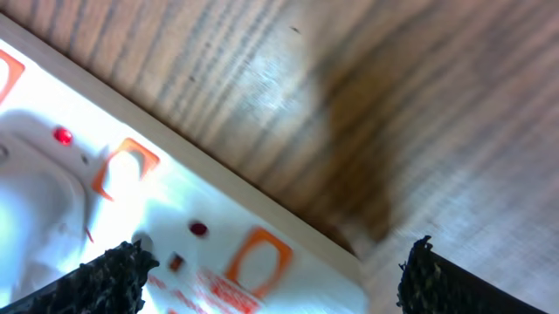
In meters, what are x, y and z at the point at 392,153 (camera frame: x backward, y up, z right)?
(-0.101, 0.001, 0.041)

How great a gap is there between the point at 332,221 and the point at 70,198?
0.294 ft

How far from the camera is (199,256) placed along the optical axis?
97mm

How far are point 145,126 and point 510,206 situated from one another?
0.439ft

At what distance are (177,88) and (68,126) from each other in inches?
1.50

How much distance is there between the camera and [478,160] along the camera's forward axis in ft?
0.319

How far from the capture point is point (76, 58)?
11.1cm

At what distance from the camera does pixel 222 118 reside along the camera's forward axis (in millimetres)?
108

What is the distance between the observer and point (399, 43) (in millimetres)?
91

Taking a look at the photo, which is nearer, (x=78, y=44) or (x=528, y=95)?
(x=528, y=95)

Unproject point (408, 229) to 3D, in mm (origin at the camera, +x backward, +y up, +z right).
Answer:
(-108, -29, 50)

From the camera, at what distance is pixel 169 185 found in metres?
0.095

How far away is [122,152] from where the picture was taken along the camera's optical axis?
0.310 ft

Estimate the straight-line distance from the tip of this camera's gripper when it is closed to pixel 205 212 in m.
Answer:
0.029

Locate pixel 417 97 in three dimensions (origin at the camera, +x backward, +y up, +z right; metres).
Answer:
(-0.095, 0.020, 0.047)

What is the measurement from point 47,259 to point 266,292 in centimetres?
7.0

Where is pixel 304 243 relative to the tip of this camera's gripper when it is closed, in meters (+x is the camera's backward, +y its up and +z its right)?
(-0.003, 0.004, 0.010)

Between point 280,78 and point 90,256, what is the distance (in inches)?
3.80

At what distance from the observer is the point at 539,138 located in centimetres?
9.2

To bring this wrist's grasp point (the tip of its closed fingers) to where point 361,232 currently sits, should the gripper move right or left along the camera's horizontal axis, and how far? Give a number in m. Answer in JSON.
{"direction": "right", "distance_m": 0.033}

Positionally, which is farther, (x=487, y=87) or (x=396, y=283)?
(x=396, y=283)

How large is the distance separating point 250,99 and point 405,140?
0.188 feet

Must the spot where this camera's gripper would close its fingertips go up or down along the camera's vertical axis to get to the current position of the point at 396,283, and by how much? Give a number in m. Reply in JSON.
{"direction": "down", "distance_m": 0.018}

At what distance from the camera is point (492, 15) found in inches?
3.34

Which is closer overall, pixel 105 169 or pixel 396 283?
pixel 105 169
